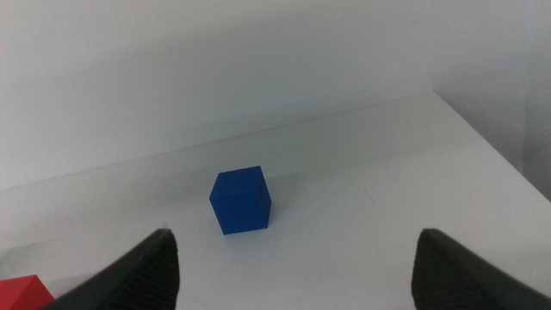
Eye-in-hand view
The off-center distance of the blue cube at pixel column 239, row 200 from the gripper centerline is 4.5 centimetres left.
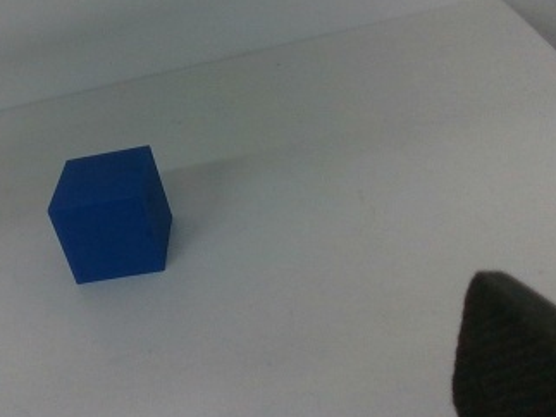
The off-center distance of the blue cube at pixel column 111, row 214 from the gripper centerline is 4.4 centimetres left.
